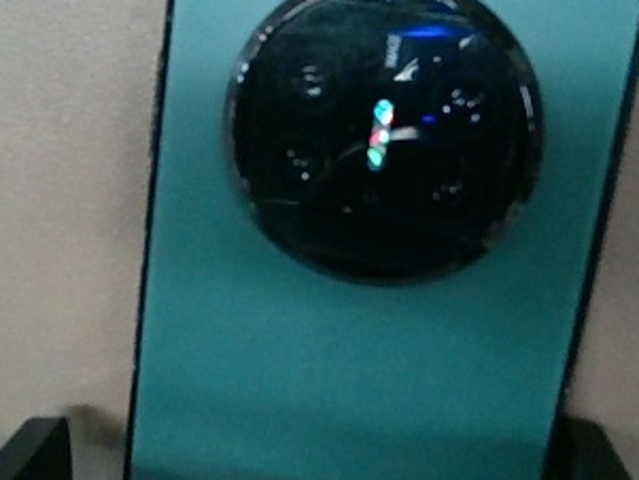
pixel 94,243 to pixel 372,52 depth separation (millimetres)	32
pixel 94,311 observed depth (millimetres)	151
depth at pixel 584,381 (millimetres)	140
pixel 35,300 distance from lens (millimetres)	152
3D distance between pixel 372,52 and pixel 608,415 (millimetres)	75
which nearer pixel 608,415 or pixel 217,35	pixel 217,35
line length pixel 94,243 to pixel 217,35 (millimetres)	47
